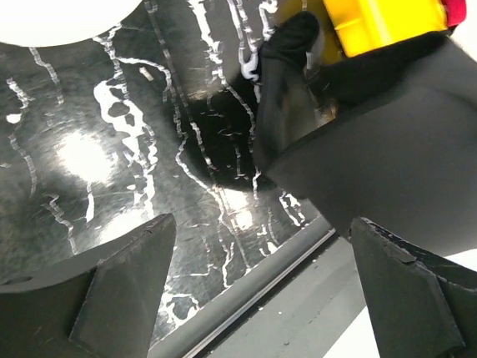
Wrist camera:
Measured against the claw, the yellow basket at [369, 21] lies right.
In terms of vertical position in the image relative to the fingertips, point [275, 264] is further down.
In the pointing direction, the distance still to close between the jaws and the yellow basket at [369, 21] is 256 mm.
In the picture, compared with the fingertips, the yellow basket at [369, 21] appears higher.
